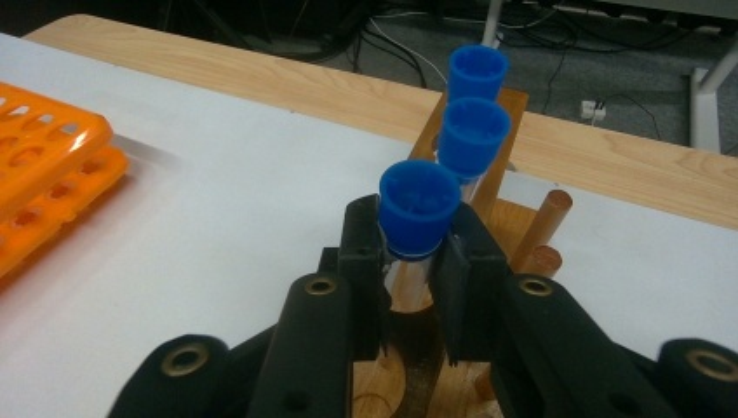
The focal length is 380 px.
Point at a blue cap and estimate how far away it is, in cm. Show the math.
Position in the image: (476, 128)
Edge pixels: (443, 121), (496, 151)
Size in pixels = √((496 − 443)² + (151 − 121)²) = 61 px
Actual size ≈ 1.2 cm
Depth = focal length × actual size ÷ size in pixels = 380 × 1.2 ÷ 61 = 7.5 cm
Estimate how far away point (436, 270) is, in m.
0.088
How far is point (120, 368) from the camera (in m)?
0.180
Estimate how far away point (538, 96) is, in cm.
135.9
